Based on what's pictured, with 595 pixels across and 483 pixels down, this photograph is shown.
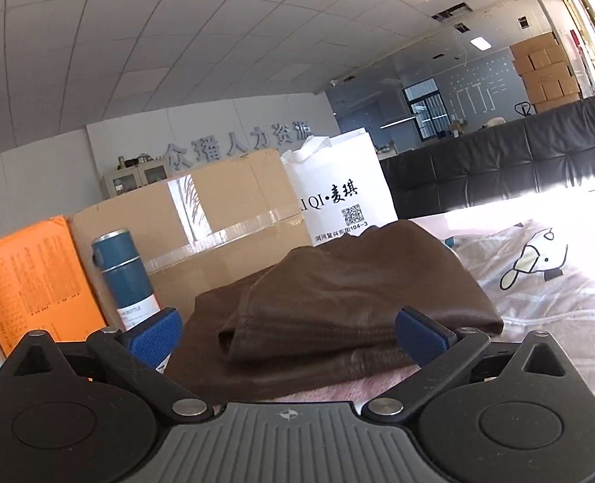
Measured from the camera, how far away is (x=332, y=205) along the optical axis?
0.722m

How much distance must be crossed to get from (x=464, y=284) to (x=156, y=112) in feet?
14.522

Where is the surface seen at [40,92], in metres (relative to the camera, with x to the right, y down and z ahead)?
(-2.271, -1.313, 2.074)

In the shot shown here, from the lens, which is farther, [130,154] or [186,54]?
[130,154]

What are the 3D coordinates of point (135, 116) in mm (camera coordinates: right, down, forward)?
(-2028, -1566, 3632)

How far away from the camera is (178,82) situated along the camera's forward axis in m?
3.349

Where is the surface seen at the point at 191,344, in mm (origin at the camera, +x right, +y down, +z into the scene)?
(-88, 87, 260)

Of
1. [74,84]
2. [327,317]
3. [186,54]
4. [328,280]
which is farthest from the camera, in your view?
[186,54]

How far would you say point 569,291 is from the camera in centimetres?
21.7

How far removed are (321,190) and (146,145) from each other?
372.4 cm

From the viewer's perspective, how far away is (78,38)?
1.733 meters

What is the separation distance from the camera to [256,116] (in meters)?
4.817

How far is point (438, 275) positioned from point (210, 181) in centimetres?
43.2

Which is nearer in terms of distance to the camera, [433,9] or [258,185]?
[258,185]

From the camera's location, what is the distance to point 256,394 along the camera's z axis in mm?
205

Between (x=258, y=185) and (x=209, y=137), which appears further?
(x=209, y=137)

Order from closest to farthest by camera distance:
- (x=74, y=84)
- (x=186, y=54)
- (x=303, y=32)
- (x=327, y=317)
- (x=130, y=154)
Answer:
(x=327, y=317) → (x=74, y=84) → (x=186, y=54) → (x=303, y=32) → (x=130, y=154)

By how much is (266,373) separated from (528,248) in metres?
0.287

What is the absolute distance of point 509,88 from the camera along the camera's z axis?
4.223m

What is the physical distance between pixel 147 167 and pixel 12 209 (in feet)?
5.566

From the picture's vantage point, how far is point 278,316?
0.651 feet

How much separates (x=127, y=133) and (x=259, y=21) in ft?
6.882

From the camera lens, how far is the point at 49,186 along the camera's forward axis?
9.676ft
